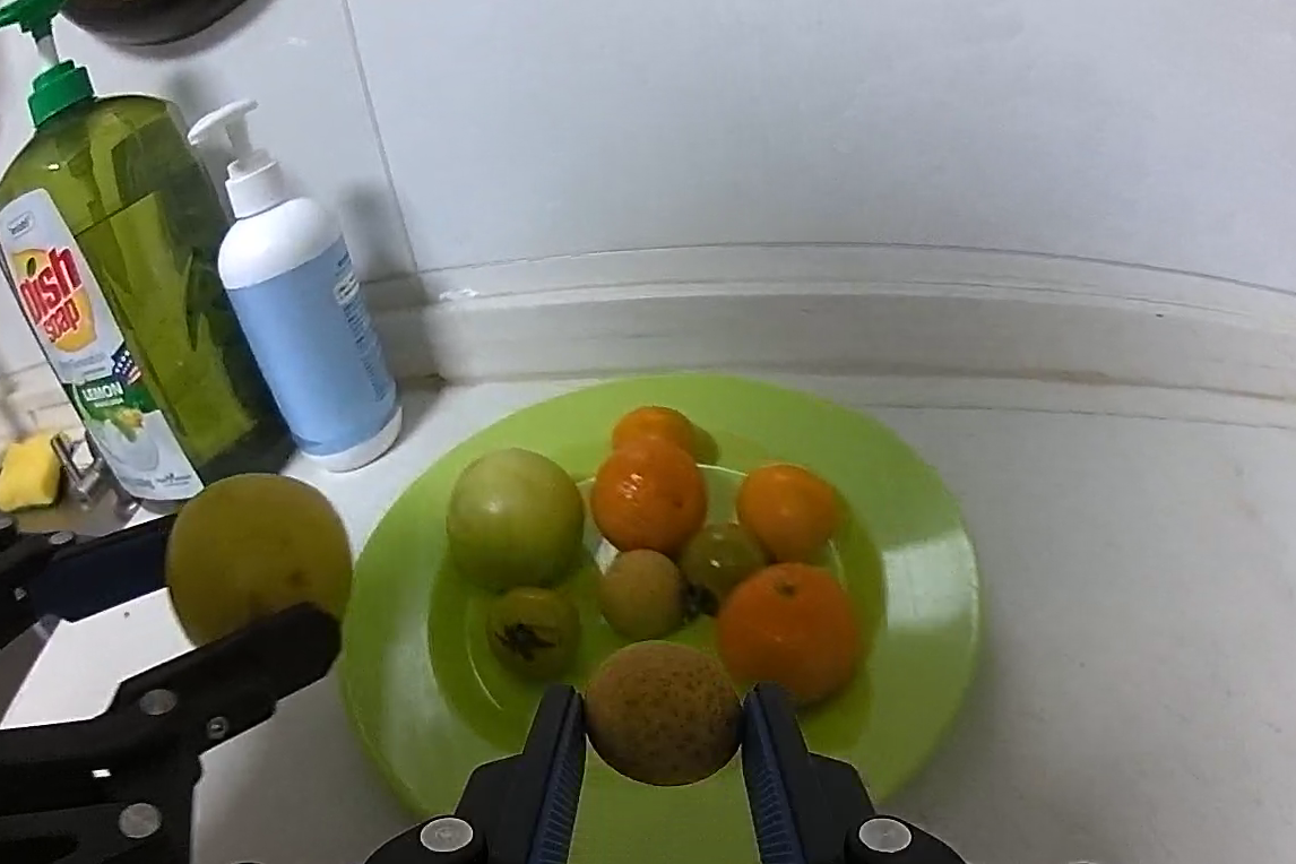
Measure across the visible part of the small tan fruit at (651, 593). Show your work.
Actual size ≈ 2.7 cm
Edges: (599, 602), (684, 588)
Size in the image = √((684 − 599)² + (602 − 588)²) = 86 px
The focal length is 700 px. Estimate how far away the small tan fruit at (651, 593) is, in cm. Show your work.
Depth = focal length × actual size / size in the image = 700 × 2.7 / 86 = 22.0 cm
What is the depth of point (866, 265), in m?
0.308
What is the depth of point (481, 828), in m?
0.077
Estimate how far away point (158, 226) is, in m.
0.230
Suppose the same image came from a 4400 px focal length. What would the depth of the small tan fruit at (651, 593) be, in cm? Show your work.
Depth = focal length × actual size / size in the image = 4400 × 2.7 / 86 = 138.1 cm
